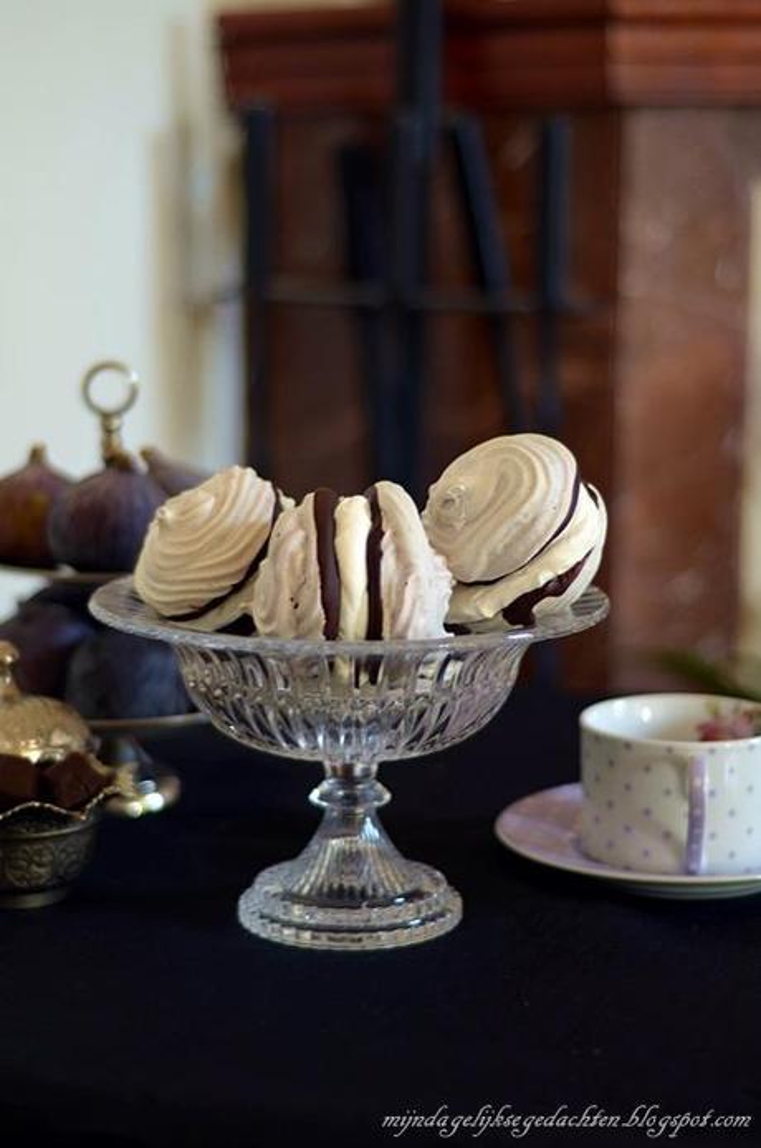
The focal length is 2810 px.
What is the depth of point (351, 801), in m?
1.123
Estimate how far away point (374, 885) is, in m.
1.104
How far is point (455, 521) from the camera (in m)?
1.076
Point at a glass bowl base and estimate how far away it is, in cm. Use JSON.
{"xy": [349, 917], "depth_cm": 107.7}
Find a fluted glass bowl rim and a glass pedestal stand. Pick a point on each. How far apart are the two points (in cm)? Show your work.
Fluted glass bowl rim: at (184, 636), depth ≈ 105.2 cm
Glass pedestal stand: at (349, 748), depth ≈ 107.4 cm
Gap across the image ≈ 7.6 cm
Depth gap = 107.4 - 105.2 = 2.2 cm
Total distance = sqrt(gap across the image^2 + depth gap^2) = sqrt(7.6^2 + 2.2^2) = 7.9 cm
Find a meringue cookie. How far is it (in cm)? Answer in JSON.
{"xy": [351, 571], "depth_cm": 103.1}
